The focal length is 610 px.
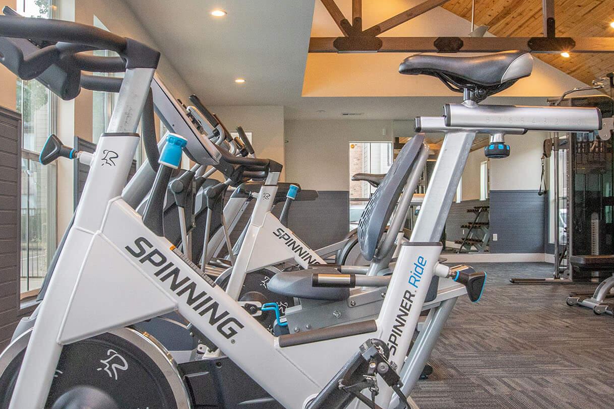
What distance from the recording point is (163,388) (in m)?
1.27

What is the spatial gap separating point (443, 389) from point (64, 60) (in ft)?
7.34

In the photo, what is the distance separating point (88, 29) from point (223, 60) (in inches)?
246

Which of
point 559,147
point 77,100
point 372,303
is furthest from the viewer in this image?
point 559,147

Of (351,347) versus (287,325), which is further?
(287,325)

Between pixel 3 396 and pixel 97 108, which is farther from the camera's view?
pixel 97 108

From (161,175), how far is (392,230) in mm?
904

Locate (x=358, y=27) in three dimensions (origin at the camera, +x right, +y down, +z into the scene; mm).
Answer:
(615, -2082, 7385)

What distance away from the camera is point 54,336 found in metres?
1.19

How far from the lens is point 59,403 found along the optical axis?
125 cm

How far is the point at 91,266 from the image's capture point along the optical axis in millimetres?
1199

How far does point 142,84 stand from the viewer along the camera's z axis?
48.3 inches

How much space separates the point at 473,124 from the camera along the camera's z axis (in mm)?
1296

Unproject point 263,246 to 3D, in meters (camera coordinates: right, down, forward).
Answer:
(-0.22, 0.22, 3.03)

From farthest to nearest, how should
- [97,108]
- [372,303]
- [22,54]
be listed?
[97,108] > [372,303] > [22,54]

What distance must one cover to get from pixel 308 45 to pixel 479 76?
18.7ft

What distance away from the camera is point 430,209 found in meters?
1.39

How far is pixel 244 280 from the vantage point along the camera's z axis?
10.7 ft

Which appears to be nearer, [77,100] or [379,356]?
[379,356]

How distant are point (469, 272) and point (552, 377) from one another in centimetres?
167

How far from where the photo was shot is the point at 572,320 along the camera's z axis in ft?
15.3

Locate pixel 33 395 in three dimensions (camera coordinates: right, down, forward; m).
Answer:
(-0.54, 0.38, 1.18)

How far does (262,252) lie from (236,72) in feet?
17.1
